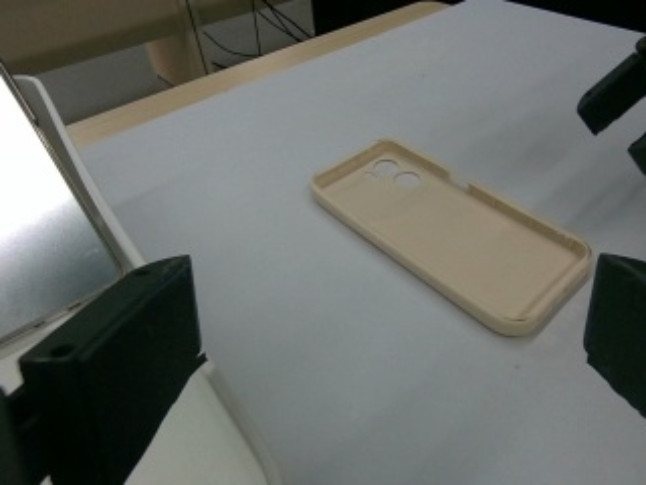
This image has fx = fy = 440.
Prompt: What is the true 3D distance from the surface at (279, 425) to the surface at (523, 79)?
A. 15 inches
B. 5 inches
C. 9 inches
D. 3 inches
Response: A.

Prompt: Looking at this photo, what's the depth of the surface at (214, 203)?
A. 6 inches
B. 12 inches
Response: B.

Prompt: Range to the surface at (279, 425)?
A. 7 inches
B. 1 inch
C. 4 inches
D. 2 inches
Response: A.

